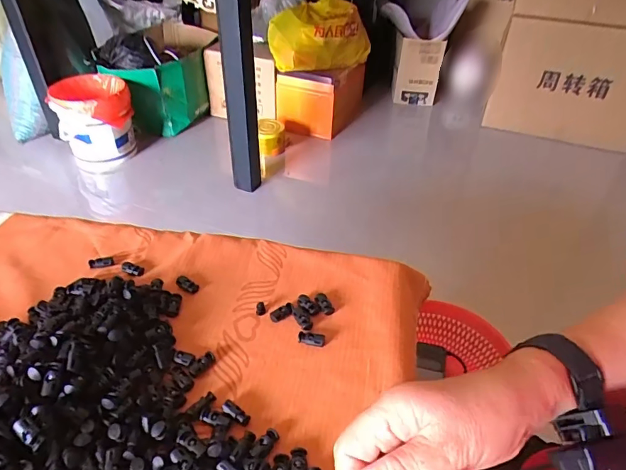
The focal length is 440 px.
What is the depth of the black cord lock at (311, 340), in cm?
45.6
